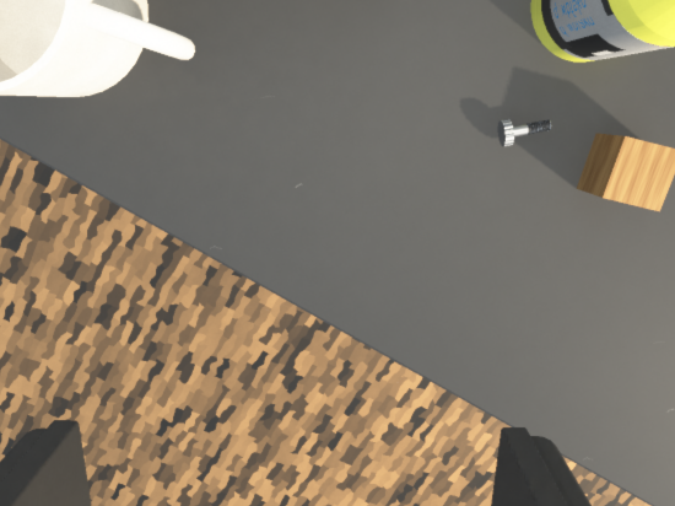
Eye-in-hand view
[request] How far is the cube at (630, 171) from where the picture was taken, in m? Just the number.
[reply] 0.276
[request] In terms of distance from the camera, does the bolt at (518, 130) exceed the bottle at (631, 10)? Reply YES or NO.
[reply] YES
[request] Pick the farther one: the mug at (28, 21) or the point at (86, 311).
[reply] point at (86, 311)
